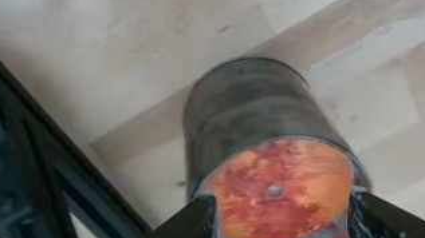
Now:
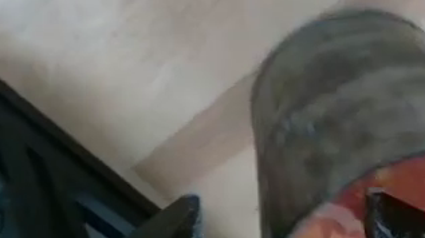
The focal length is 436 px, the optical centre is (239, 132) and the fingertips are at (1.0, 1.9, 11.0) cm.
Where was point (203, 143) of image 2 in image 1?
[139, 134]
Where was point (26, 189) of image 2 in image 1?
[20, 142]
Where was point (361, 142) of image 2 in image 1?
[250, 132]
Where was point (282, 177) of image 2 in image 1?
[206, 149]
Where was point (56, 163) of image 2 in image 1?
[39, 131]
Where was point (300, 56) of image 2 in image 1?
[223, 82]
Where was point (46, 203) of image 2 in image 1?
[32, 155]
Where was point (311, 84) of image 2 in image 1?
[228, 99]
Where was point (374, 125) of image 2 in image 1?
[258, 124]
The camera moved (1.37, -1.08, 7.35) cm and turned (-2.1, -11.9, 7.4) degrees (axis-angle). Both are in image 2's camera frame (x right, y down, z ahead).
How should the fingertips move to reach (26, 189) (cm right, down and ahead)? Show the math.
Same point in image 1: (20, 142)
Lens distortion: small
With the camera's turn undone = (20, 142) rotated by (2.1, 11.9, -7.4) degrees = (126, 146)
Parallax in x = 126 - 26 = 100 px
Pixels from centre = 126 - 239 = -113 px
Depth = (focal length * move right - pixels from centre * move ahead) / parallax = (436 * 1.37 - (-113) * 7.35) / 100 = (597.32 - (-830.55)) / 100 = 1427.87 / 100 = 14.3 cm
Right of the camera = (x - centre x) * depth / focal length = (26 - 239) * 14.3 / 436 = -7.0 cm
Down from the camera = (y - centre y) * depth / focal length = (189 - 132) * 14.3 / 436 = 1.9 cm
From the fingertips = (right, down, depth) - fingertips = (-7.0, 1.9, 14.3) - (1.0, 1.9, 11.0) = (-8.0, 0.0, 3.3) cm
Is that point where the fingertips would close? no
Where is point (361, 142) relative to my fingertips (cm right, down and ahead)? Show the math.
Same point in image 1: (250, 132)
Lens distortion: small
With the camera's turn undone = (250, 132) rotated by (2.1, 11.9, -7.4) degrees = (341, 108)
Parallax in y = 108 - 142 = -34 px
Pixels from centre = 108 - 132 = -24 px
Depth = (focal length * move down - pixels from centre * move ahead) / parallax = (436 * (-1.08) - (-24) * 7.35) / (-34) = (-470.88 - (-176.4)) / (-34) = -294.48 / (-34) = 8.7 cm
Right of the camera = (x - centre x) * depth / focal length = (361 - 239) * 8.7 / 436 = 2.4 cm
Down from the camera = (y - centre y) * depth / focal length = (142 - 132) * 8.7 / 436 = 0.2 cm
From the fingertips = (right, down, depth) - fingertips = (2.4, 0.2, 8.7) - (1.0, 1.9, 11.0) = (1.4, -1.7, -2.3) cm
Is that point where the fingertips would close? no
